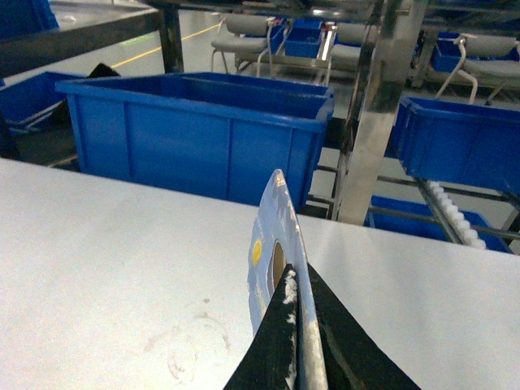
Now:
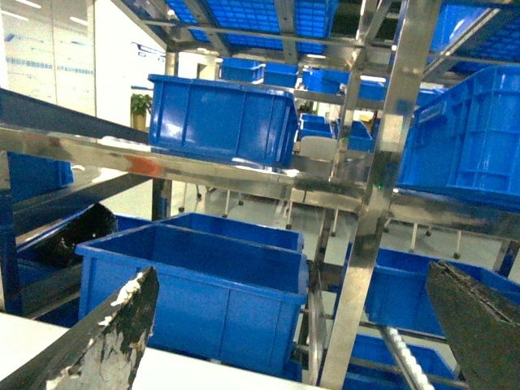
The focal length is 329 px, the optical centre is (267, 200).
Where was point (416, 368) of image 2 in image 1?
[457, 215]
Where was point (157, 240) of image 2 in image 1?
[162, 90]
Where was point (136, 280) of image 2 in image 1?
on the gripper
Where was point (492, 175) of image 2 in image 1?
out of view
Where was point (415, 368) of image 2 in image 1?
[456, 215]
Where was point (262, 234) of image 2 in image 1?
[287, 90]
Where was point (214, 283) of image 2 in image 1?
[211, 112]
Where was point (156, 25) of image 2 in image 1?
out of view
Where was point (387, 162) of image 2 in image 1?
out of view
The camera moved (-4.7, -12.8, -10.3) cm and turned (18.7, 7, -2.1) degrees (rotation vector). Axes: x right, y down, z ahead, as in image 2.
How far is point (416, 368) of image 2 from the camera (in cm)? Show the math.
Same point in image 1: (457, 215)
Lens distortion: small
With the camera's turn undone = (457, 215) rotated by (-18.7, -7, 2.1) degrees = (415, 330)
Disparity in y = 330 − 368 = -38 px
Pixels from centre = 330 − 200 = 130 px
Depth = (focal length × move down − pixels from centre × move ahead) ÷ disparity = (329 × (-12.8) − 130 × (-10.3)) ÷ (-38) = (-4211.2 − (-1339)) ÷ (-38) = -2872.2 ÷ (-38) = 75.6 cm
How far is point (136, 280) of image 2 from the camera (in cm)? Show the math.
Same point in image 1: it moves with the camera, so can't triangulate
Estimated depth ≈ 8.6 cm
